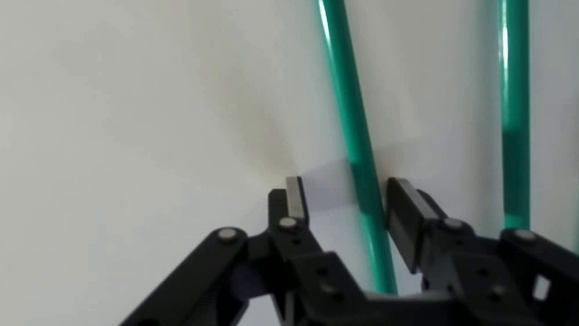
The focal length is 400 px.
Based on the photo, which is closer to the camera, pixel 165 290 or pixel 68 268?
pixel 165 290

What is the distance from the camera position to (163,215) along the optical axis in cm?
16.9

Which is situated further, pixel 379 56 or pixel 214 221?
pixel 214 221

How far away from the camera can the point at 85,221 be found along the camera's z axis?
0.168 meters

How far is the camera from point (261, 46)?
0.145 meters

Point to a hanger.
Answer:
(344,77)

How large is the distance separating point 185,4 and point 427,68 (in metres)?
0.092

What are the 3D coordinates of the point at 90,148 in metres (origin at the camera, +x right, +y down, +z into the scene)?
(-0.080, -0.006, 0.156)

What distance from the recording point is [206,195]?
0.166m

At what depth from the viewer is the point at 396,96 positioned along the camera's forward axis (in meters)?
0.155

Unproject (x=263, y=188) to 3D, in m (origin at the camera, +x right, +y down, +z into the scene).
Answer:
(-0.011, 0.011, 0.167)

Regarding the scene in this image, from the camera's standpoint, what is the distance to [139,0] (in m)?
0.137

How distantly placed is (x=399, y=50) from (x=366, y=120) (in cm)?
2.8

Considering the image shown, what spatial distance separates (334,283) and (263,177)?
78mm

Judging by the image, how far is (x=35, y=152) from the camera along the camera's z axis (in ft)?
0.510

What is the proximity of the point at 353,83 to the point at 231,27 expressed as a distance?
0.162 ft

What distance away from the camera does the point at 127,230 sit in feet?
0.559

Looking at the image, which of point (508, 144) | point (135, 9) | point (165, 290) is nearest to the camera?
point (165, 290)
